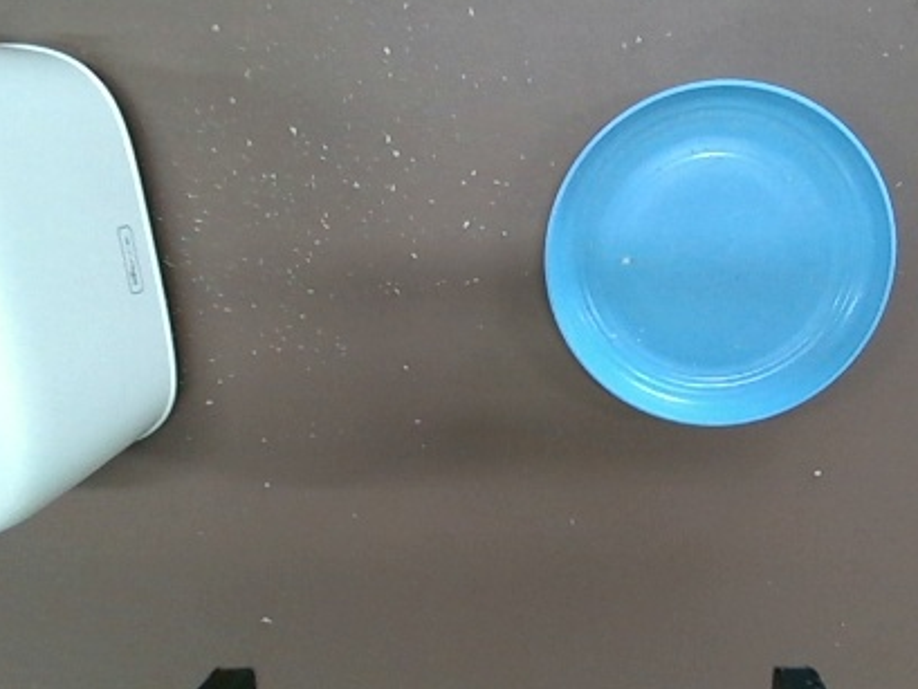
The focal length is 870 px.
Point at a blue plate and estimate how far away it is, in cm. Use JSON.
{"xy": [721, 252], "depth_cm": 50.6}
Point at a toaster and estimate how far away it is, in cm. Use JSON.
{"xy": [7, 348], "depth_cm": 37.5}
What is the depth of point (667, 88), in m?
0.489
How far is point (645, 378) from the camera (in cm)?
52.2
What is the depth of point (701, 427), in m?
0.547
